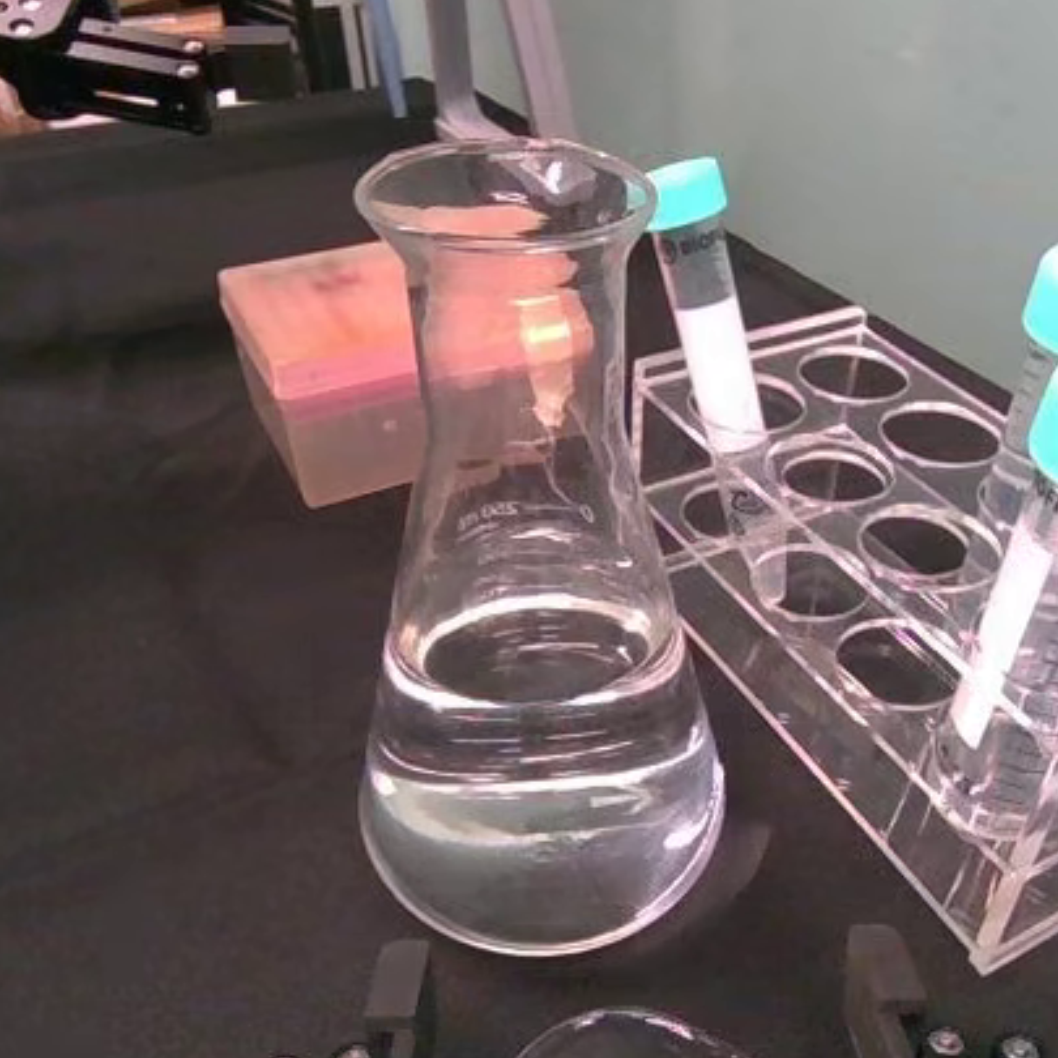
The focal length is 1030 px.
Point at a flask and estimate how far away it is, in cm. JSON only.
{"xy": [542, 636], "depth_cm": 18.3}
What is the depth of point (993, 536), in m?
0.223
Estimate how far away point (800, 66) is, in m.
0.795
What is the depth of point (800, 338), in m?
0.285
